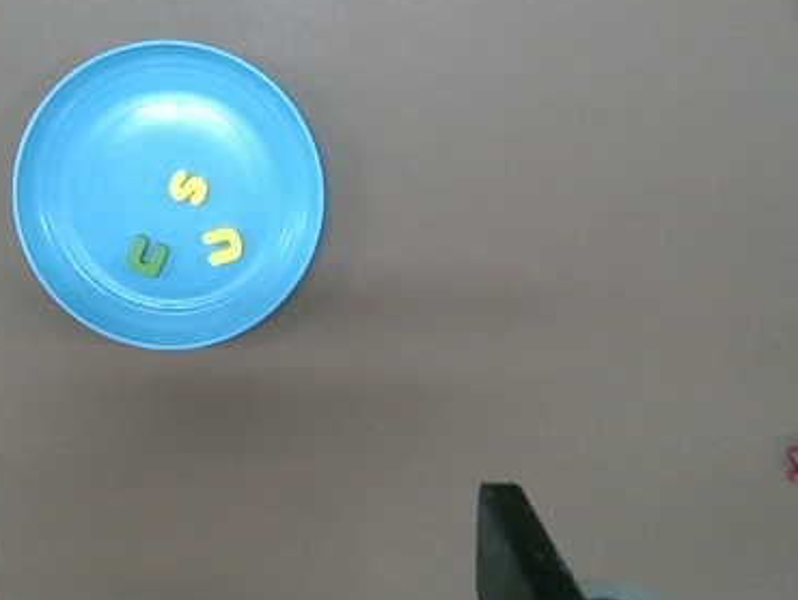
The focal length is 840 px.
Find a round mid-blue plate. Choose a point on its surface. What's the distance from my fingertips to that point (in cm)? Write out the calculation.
Where the fingertips would meet: at (234, 502), depth ≈ 16.4 cm
Round mid-blue plate: at (167, 178), depth ≈ 55.0 cm
Ahead = object depth - fingertip depth = 55.0 - 16.4 = 38.6 cm
Right of the fingertips ≈ -6.8 cm
Down from the fingertips ≈ -6.8 cm
Distance = √(ahead² + right² + down²) = √(38.6² + (-6.8)² + (-6.8)²) = 39.8 cm
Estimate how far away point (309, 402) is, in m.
0.57
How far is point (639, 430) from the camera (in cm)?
57.4
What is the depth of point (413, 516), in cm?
57.7
